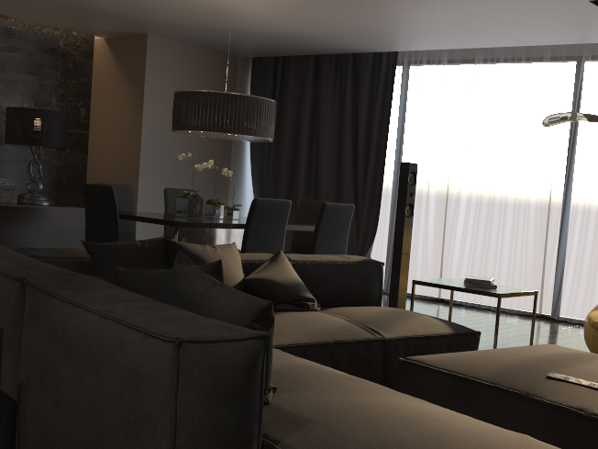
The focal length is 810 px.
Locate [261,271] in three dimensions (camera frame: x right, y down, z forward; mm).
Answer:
(-183, 234, 4036)

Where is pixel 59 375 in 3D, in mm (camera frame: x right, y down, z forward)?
(-680, 428, 2324)

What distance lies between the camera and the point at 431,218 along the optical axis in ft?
27.3

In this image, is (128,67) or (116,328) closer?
(116,328)

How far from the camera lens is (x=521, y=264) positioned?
25.4ft

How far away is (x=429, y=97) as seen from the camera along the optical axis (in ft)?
27.4

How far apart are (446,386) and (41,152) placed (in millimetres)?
6667

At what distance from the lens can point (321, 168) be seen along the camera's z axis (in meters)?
8.95

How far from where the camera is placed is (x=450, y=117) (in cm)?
821

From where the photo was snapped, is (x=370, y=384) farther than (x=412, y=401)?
Yes

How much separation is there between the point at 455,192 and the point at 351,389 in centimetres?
591

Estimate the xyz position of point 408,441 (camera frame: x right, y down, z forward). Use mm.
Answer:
(284, 561, 2060)

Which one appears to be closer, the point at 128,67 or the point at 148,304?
the point at 148,304

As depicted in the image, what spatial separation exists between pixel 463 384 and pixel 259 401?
126 centimetres

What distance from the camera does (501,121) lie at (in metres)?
7.87

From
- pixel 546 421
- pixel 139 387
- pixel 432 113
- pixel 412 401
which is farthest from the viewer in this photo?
pixel 432 113

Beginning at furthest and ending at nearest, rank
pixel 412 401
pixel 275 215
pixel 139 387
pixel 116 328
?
1. pixel 275 215
2. pixel 412 401
3. pixel 116 328
4. pixel 139 387

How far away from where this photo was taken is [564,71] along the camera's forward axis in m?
7.50

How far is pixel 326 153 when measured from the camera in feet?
29.3

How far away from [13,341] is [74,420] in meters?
0.68

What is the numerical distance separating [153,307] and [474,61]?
652 centimetres

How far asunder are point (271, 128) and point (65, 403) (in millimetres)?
4295

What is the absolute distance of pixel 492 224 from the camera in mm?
7910
